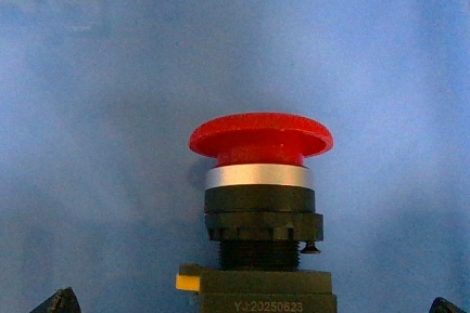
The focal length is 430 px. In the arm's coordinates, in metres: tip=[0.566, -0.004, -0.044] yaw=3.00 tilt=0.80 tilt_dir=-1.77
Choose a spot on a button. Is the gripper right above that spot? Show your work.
Button: at (264, 219)
Spot straight below the gripper: (244, 294)
Offset right in the picture ≈ 0.005 m
Offset up in the picture ≈ 0.018 m
Picture right, in the arm's axes = (cos(yaw), sin(yaw)) = (cos(3.00), sin(3.00)) = (-0.990, 0.141)
Picture up, in the arm's axes = (-sin(yaw), cos(yaw)) = (-0.141, -0.990)
Move = offset right × picture right + offset up × picture up = 0.005 × (-0.990, 0.141) + 0.018 × (-0.141, -0.990) = (-0.007, -0.017) m
Goal = tip + move = (0.566, -0.004) + (-0.007, -0.017) = (0.559, -0.021) m
Length of the move = √((-0.007)² + (-0.017)²) = 0.018 m
Lined up (within 0.02 m)? 0.018 < 0.02, so yes
